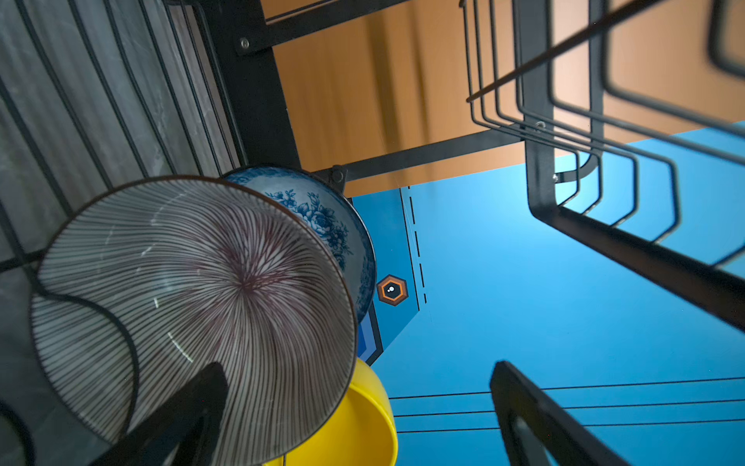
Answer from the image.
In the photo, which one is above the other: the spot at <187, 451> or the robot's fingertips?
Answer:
the robot's fingertips
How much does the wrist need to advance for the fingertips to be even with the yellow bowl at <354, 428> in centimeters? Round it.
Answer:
about 6 centimeters
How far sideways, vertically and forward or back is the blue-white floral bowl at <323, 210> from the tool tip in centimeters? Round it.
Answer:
left by 3 centimeters / up by 1 centimeter / forward by 11 centimeters
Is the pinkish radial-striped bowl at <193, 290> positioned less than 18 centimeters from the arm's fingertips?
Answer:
yes
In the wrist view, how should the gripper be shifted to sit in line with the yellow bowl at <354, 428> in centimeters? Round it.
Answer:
left by 1 centimeter / down by 15 centimeters
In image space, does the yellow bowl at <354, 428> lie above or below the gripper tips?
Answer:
below
